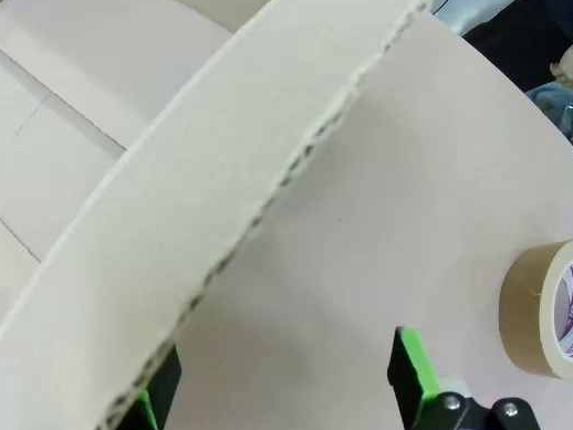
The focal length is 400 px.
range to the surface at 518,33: 28.4in
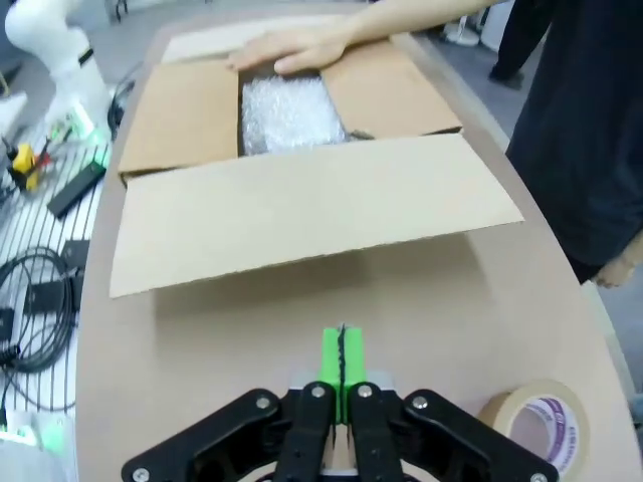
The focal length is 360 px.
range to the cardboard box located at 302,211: 10.9in
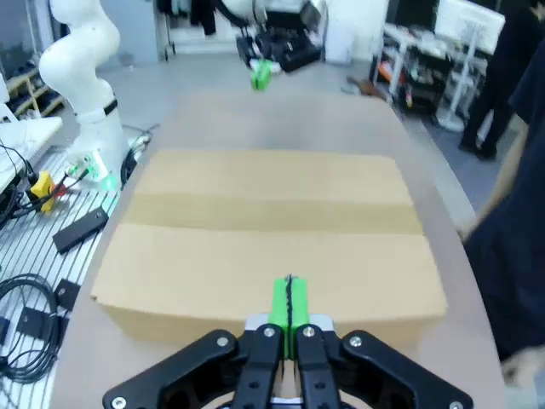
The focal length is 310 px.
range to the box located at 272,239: 12.4in
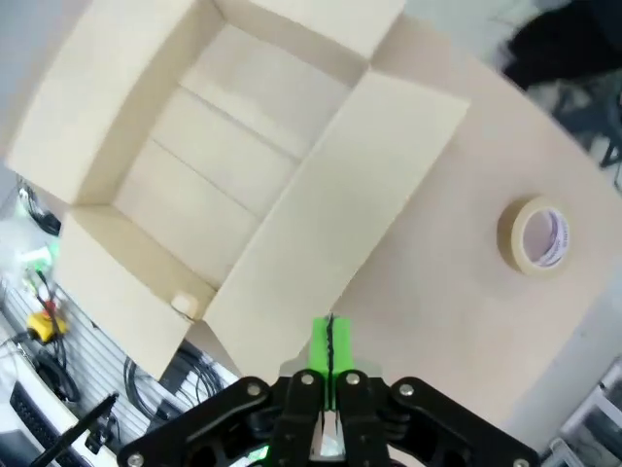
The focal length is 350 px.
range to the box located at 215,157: 18.5in
